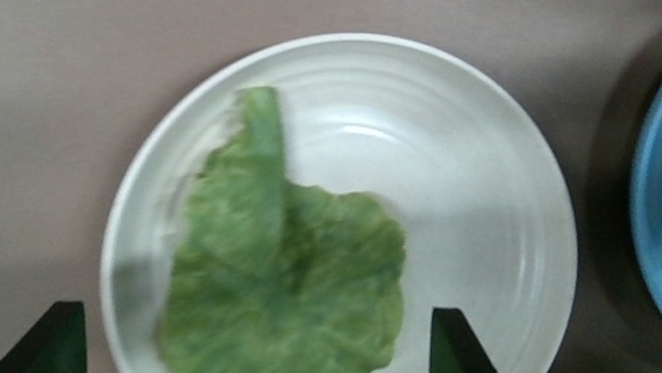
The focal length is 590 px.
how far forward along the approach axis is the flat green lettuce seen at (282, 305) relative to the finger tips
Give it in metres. Roughly 0.081 m.
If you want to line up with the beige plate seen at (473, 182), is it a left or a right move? right
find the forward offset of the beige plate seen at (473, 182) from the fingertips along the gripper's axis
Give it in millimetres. 100 mm in the pointing direction.
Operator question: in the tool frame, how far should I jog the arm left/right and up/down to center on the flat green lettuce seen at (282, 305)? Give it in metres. The gripper should go 0.005 m to the right and 0.026 m down.
